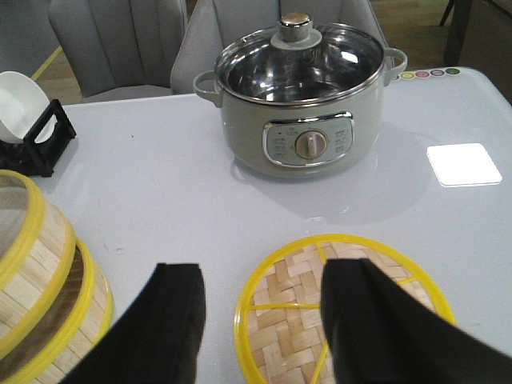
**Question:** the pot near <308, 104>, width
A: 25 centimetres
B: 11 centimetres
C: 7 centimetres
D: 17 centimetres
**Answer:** A: 25 centimetres

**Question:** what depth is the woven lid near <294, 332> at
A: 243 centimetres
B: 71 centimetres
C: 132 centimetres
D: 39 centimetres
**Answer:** D: 39 centimetres

